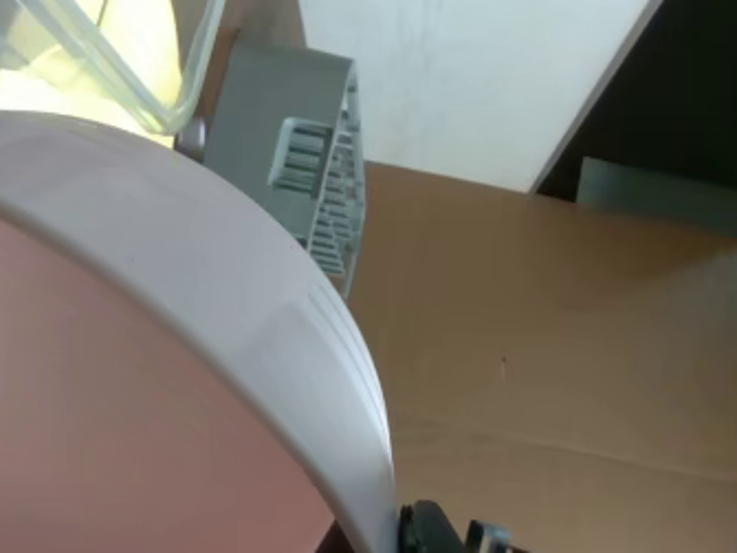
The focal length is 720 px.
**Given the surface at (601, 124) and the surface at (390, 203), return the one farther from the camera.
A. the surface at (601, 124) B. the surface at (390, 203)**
B. the surface at (390, 203)

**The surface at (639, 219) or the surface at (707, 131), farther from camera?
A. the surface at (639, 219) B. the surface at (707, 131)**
A. the surface at (639, 219)

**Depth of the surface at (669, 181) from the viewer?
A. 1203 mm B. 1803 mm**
A. 1203 mm

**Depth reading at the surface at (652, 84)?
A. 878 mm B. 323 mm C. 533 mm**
A. 878 mm

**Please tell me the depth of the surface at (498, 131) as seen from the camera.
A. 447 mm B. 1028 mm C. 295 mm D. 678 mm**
B. 1028 mm

